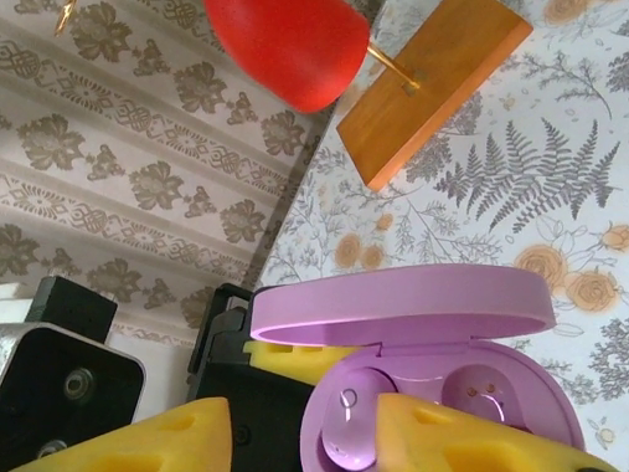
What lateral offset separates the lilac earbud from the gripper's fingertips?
1.0 cm right
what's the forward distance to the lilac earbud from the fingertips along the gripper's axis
1.0 cm
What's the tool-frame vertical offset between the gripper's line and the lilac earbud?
1.1 cm down
